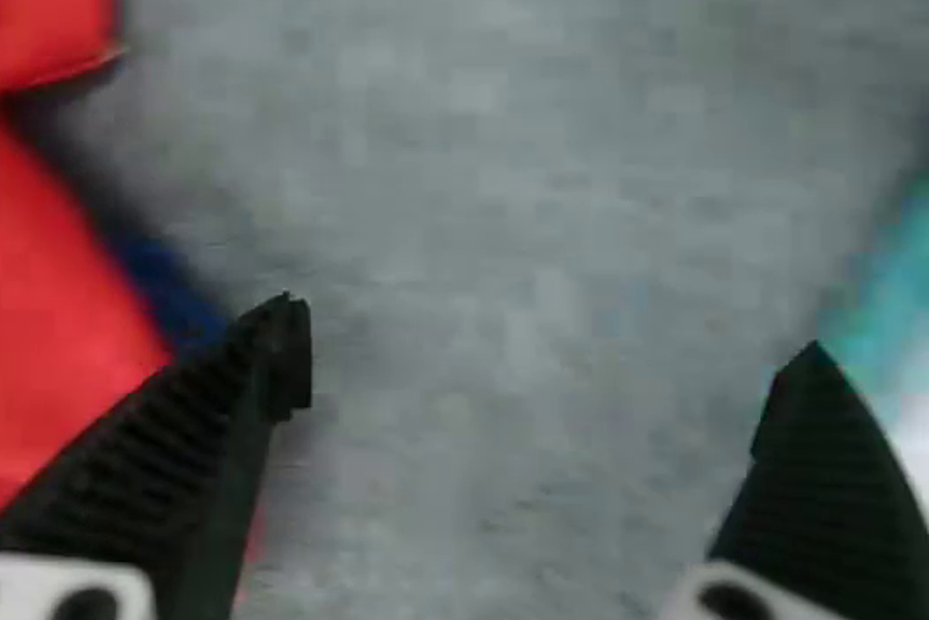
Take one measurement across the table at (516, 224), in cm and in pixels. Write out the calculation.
Actual span ≈ 18.4 cm
Endpoints: (160, 224), (868, 224)
Apparent span = 868 − 160 = 708 px
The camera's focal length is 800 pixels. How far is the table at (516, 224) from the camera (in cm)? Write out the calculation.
Distance from the camera = focal length × actual span ÷ apparent span = 800 × 18.4 ÷ 708 = 20.8 cm
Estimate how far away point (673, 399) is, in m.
0.225
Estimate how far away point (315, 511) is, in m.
0.247
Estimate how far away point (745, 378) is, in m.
0.221
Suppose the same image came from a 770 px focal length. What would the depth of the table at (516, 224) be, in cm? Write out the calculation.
Distance from the camera = focal length × actual span ÷ apparent span = 770 × 18.4 ÷ 708 = 20.0 cm
